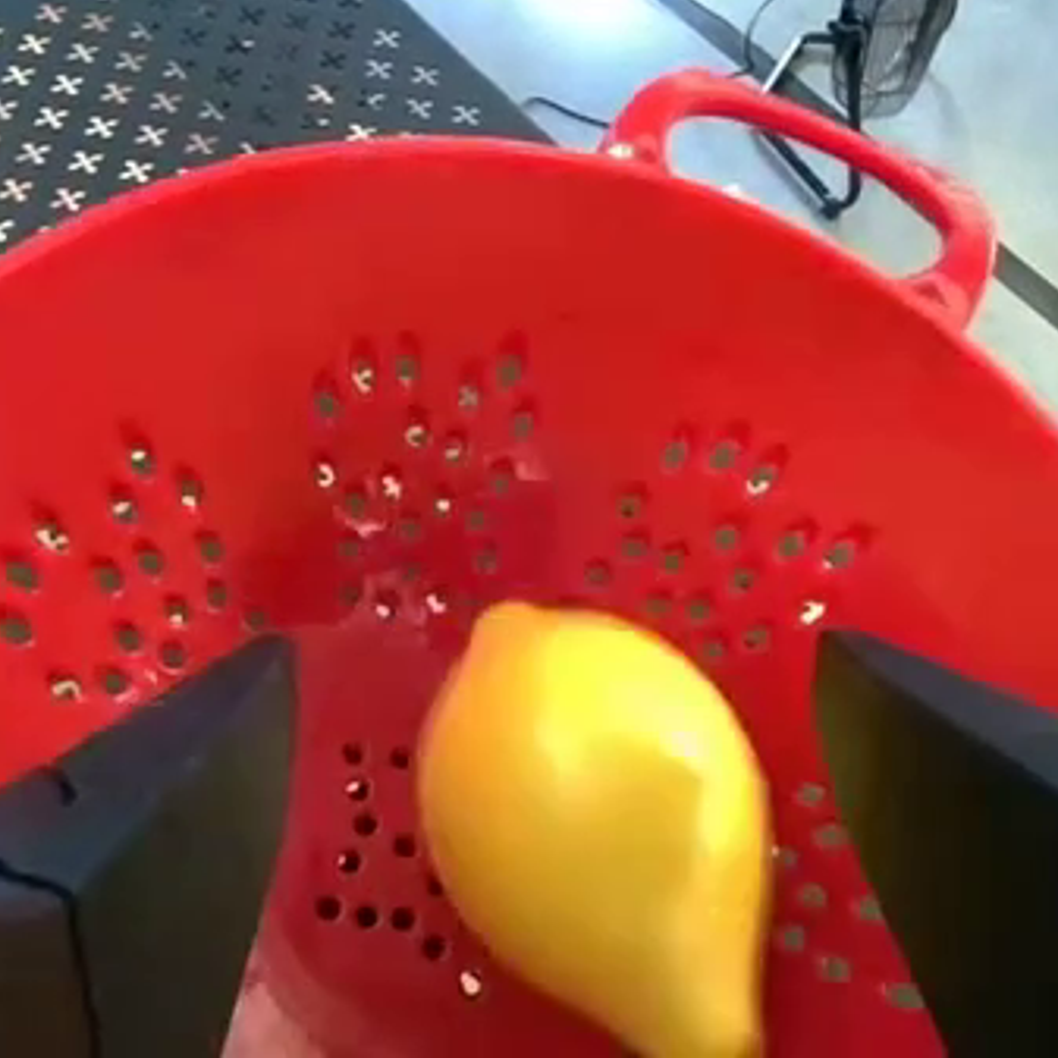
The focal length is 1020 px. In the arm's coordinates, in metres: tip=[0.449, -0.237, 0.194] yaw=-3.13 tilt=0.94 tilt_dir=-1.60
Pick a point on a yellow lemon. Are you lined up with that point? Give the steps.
Yellow lemon: pixel (594, 780)
Going straight down, the gripper lands at: (557, 735)
Error right in the image ≈ 0.004 m
Error up in the image ≈ -0.005 m
Image right, in the arm's axes = (cos(yaw), sin(yaw)) = (cos(-3.13), sin(-3.13)) = (-1.000, -0.012)
Image up, in the arm's axes = (-sin(yaw), cos(yaw)) = (0.012, -1.000)
Move = error right × image right + error up × image up = 0.004 × (-1.000, -0.012) + (-0.005) × (0.012, -1.000) = (-0.004, 0.005) m
Goal = tip + move = (0.449, -0.237) + (-0.004, 0.005) = (0.445, -0.232) m
Distance to move = √((-0.004)² + 0.005²) = 0.006 m
Lined up (within 0.02 m)? 0.006 < 0.02, so yes
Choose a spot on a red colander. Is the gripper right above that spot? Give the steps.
Red colander: pixel (400, 381)
Going straight down, the gripper lands at: (557, 735)
Error right in the image ≈ -0.022 m
Error up in the image ≈ 0.054 m
Image right, in the arm's axes = (cos(yaw), sin(yaw)) = (cos(-3.13), sin(-3.13)) = (-1.000, -0.012)
Image up, in the arm's axes = (-sin(yaw), cos(yaw)) = (0.012, -1.000)
Move = error right × image right + error up × image up = -0.022 × (-1.000, -0.012) + 0.054 × (0.012, -1.000) = (0.023, -0.054) m
Goal = tip + move = (0.449, -0.237) + (0.023, -0.054) = (0.472, -0.291) m
Distance to move = √(0.023² + (-0.054)²) = 0.059 m
Lined up (within 0.02 m)? 0.059 ≥ 0.02, so no
